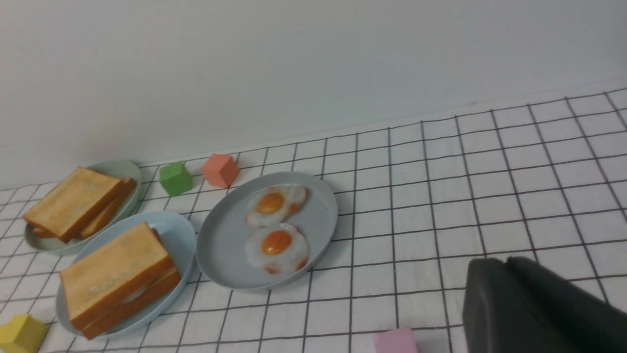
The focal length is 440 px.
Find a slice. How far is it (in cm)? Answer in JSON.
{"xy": [61, 214], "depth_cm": 65.9}
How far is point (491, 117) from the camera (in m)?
0.614
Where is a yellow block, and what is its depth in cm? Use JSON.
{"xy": [22, 332], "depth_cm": 52.5}
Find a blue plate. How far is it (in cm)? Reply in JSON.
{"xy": [173, 226], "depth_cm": 62.0}
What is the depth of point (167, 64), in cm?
62.8
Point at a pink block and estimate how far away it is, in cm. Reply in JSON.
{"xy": [399, 337], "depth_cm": 39.6}
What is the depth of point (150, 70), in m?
0.637
